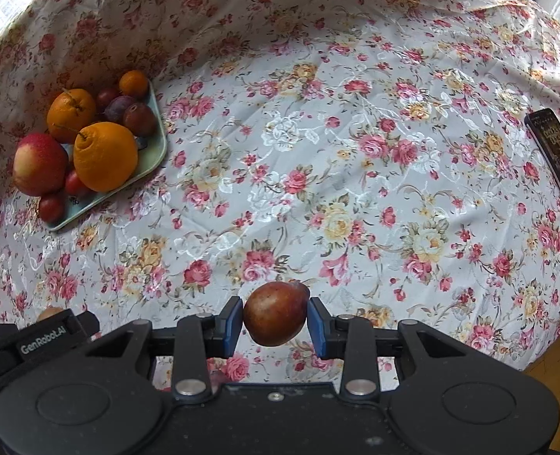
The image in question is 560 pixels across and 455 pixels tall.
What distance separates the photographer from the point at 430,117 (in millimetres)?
255

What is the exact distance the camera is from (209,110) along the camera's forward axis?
28.1 cm

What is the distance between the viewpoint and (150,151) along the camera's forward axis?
27.1cm

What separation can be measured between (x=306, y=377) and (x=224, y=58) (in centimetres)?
34.1

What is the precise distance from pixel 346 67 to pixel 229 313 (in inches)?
11.34

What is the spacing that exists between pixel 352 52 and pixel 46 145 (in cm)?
36.1

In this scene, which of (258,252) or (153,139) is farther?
(153,139)

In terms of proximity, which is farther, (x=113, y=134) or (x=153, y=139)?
(x=153, y=139)

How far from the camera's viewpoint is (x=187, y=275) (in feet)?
0.773

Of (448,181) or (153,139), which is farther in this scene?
(153,139)

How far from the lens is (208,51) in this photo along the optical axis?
0.953 ft

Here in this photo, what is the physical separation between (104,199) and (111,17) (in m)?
0.203

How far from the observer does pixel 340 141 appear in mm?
257

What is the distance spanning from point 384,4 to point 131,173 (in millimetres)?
380

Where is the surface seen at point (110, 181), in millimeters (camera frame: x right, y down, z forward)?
(-160, -44, 239)

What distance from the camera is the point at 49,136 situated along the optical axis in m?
0.238

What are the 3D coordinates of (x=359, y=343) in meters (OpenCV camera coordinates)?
(0.022, 0.033, 0.075)

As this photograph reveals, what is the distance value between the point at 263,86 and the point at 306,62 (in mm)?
58

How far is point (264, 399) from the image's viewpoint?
5.3 centimetres

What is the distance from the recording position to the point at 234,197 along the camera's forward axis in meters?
0.252

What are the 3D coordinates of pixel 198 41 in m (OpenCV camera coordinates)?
(-0.091, -0.209, 0.269)
